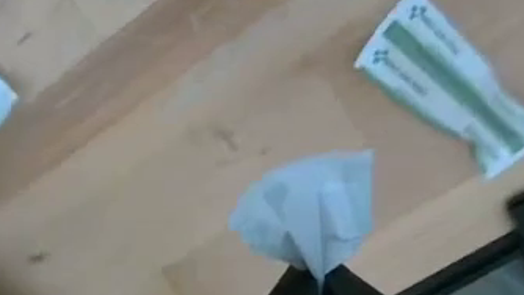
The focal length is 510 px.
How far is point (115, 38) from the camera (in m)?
0.173
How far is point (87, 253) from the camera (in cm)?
22.2
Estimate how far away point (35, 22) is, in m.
0.167
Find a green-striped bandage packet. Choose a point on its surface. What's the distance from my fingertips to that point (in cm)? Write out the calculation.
Where the fingertips would meet: pixel (313, 281), depth ≈ 11.0 cm
Green-striped bandage packet: pixel (421, 60), depth ≈ 18.7 cm
Ahead = object depth - fingertip depth = 18.7 - 11.0 = 7.7 cm
Right of the fingertips ≈ 4.7 cm
Down from the fingertips ≈ -6.8 cm
Distance = √(ahead² + right² + down²) = √(7.7² + 4.7² + (-6.8)²) = 11.3 cm
